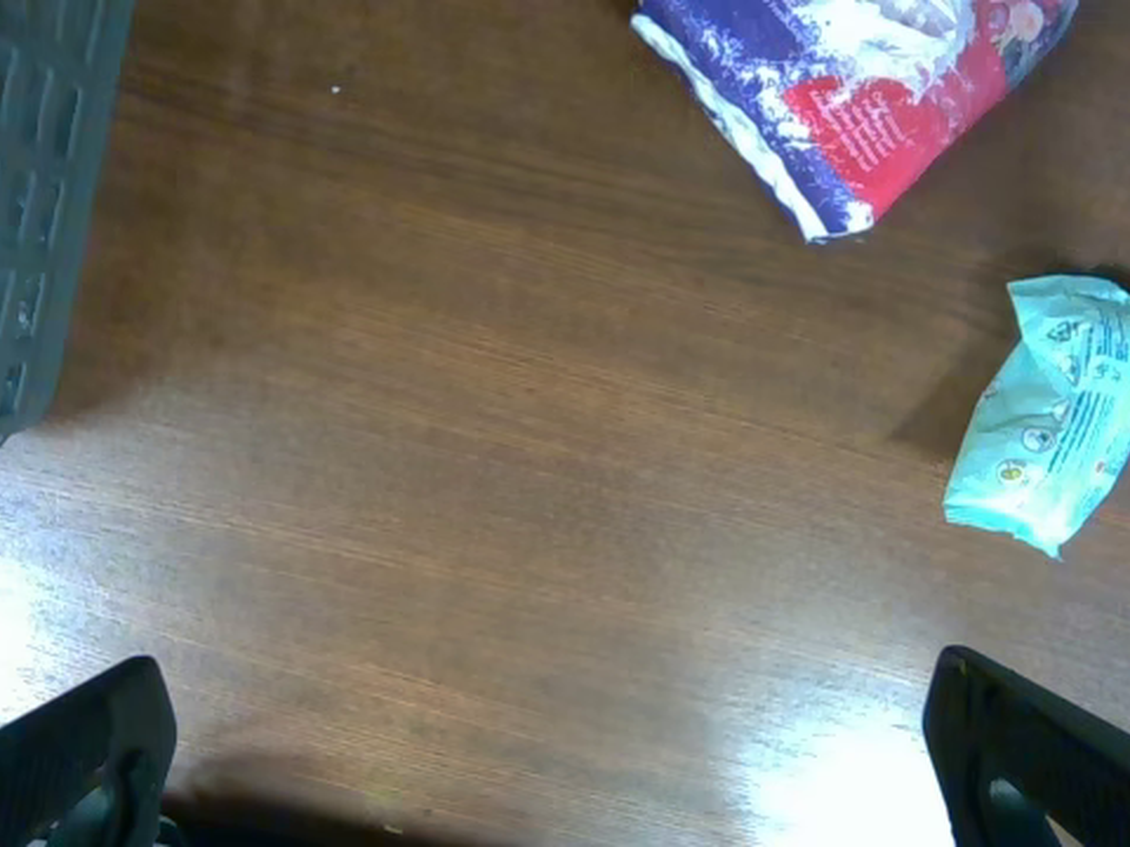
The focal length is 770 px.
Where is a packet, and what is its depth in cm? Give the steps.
Location: (1067, 401)
Endpoints: (1020, 537), (1105, 281)
Size in pixels = √((1105 - 1020)² + (537 - 281)²) = 270 px
Real size ≈ 12.2 cm
Distance from the camera = focal length · real size / size in pixels = 770 · 12.2 / 270 = 34.8 cm
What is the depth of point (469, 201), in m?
0.348
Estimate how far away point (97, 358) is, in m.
0.351
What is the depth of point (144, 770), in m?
0.089
